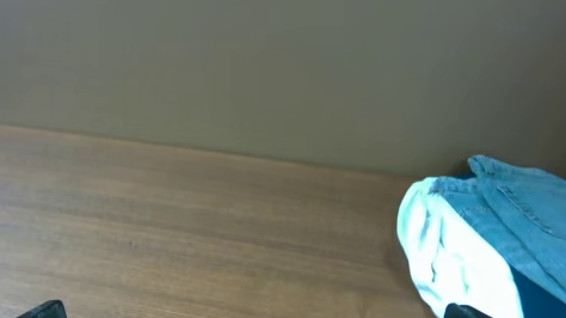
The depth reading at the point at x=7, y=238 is 38.7cm.
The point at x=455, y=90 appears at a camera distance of 56.6cm.
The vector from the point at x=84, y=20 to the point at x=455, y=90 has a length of 54.8cm.
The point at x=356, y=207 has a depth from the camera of 52.7cm.
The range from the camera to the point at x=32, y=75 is 61.2cm.
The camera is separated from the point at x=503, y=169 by 58.0cm.
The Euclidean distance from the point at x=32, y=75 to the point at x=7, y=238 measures 33.4cm.
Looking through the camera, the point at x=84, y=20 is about 56.5cm away.
